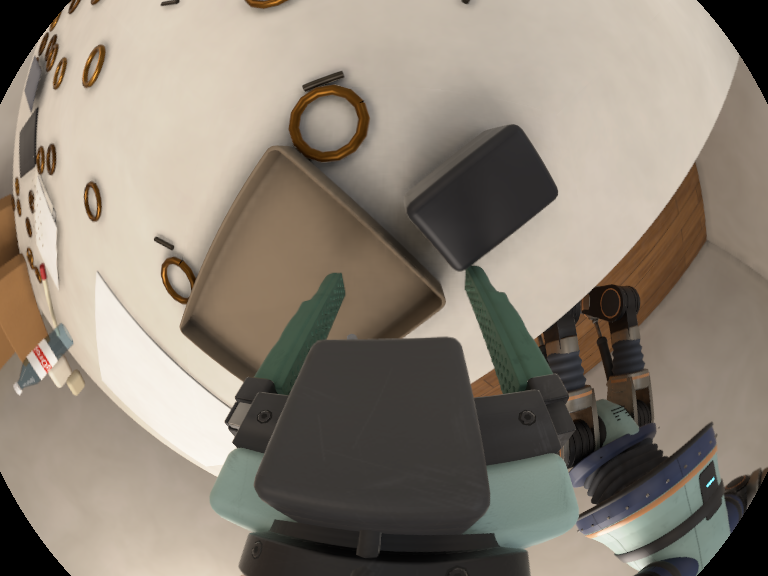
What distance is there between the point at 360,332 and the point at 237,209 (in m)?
0.142

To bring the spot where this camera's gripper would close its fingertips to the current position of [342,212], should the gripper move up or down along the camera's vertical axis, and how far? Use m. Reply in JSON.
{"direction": "up", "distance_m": 0.047}

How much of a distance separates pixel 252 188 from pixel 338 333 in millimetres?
140

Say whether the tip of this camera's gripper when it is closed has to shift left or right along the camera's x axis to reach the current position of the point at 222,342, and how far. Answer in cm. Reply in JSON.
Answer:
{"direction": "left", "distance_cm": 19.2}

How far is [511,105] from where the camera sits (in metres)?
0.129

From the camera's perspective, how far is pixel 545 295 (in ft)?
0.651

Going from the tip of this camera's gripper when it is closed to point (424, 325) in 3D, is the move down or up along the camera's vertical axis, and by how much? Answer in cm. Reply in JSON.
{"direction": "down", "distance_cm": 3.7}

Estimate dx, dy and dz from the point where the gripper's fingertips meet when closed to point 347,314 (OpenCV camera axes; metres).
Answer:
(-0.044, 0.027, 0.045)

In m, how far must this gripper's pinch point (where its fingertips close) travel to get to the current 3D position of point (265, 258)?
0.113

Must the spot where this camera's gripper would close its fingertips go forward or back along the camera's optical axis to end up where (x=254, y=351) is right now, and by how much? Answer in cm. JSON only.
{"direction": "forward", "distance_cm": 7.5}

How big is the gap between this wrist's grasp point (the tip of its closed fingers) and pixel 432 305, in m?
0.035

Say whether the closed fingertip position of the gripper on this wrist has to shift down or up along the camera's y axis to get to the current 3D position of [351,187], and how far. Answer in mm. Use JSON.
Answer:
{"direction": "up", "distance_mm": 64}

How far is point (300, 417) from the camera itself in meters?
0.034

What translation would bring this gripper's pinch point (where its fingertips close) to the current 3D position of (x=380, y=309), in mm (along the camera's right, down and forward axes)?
(-16, 23, 41)

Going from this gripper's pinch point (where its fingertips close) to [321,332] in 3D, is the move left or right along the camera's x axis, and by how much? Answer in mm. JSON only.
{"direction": "left", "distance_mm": 44}

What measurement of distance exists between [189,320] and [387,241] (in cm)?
23.4

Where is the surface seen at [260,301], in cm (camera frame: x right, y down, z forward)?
(-11.1, 1.2, 21.1)

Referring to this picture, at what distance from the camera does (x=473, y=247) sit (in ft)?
0.429

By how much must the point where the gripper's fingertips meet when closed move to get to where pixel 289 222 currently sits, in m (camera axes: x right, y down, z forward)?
(-0.083, -0.043, 0.008)

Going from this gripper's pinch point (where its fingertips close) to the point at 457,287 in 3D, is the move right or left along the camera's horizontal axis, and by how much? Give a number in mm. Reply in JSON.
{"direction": "right", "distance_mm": 46}
